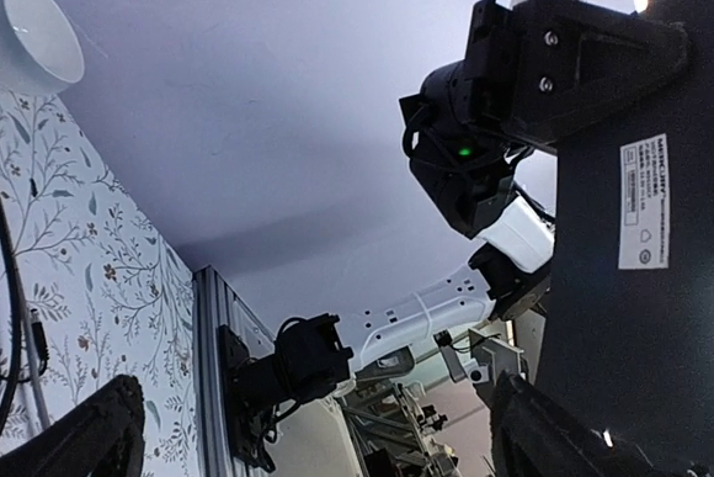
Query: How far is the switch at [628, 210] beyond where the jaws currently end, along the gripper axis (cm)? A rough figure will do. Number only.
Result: 4
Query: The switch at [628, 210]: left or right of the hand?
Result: right
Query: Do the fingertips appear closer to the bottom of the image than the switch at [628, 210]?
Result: yes
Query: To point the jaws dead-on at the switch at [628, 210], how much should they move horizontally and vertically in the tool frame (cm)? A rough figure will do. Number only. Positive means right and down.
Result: (11, -3)
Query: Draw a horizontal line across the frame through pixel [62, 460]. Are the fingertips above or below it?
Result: above
